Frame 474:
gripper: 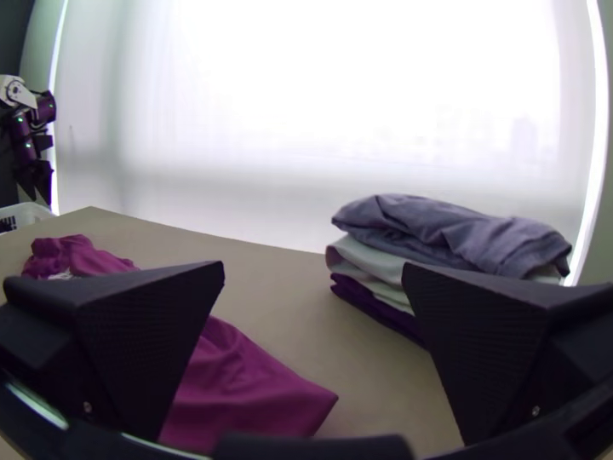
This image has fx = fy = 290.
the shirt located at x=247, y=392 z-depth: 22.0 centimetres
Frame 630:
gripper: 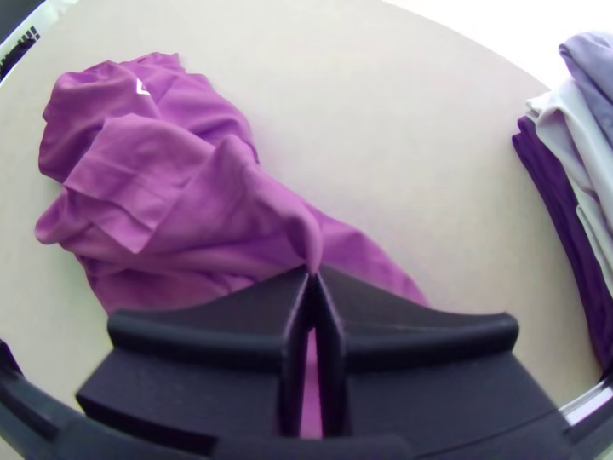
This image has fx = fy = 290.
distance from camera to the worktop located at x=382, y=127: 23.2 centimetres
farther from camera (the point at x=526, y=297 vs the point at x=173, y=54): The point at x=173, y=54
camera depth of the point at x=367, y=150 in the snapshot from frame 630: 22.7 centimetres
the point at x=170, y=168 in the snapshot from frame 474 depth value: 72.3 centimetres
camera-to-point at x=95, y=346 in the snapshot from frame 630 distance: 18.8 centimetres
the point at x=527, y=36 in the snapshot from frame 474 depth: 40.2 centimetres
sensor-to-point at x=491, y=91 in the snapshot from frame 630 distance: 24.5 centimetres
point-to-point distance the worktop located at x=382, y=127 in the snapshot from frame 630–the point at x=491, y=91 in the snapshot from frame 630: 15.1 centimetres
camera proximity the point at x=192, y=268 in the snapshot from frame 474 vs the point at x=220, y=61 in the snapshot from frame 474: The point at x=192, y=268 in the snapshot from frame 474
